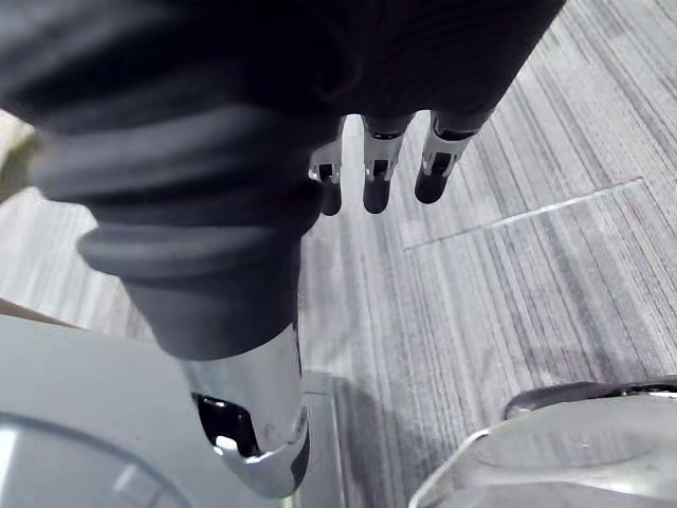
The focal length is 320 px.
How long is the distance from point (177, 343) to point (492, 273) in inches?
17.78

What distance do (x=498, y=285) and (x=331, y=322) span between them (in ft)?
0.83

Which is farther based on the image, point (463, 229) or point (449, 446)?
point (463, 229)

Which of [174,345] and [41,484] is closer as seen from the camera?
[174,345]

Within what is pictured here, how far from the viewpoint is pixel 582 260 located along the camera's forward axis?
395 millimetres

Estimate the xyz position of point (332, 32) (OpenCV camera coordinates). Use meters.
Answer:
(0.000, -0.032, 0.044)

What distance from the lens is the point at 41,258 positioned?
1.19 meters

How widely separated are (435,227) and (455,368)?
0.21 metres

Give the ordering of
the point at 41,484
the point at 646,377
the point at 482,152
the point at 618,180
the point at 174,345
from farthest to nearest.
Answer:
the point at 482,152, the point at 618,180, the point at 646,377, the point at 41,484, the point at 174,345

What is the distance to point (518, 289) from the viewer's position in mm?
416

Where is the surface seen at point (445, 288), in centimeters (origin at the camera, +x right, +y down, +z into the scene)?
(16.6, 3.3, 45.8)

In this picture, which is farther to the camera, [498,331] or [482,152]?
[482,152]

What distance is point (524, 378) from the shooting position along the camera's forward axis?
37.9 centimetres

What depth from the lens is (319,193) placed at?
0.07 metres

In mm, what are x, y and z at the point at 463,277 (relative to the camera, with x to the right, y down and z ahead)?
(189, 17, 452)

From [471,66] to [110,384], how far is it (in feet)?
0.81

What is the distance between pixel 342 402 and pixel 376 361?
3.09 inches

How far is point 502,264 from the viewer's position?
436mm

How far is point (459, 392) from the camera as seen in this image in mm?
404

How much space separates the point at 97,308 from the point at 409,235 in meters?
0.88

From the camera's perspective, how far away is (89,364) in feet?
0.65

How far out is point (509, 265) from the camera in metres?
0.43

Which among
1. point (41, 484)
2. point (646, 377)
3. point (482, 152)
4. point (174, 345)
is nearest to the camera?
point (174, 345)
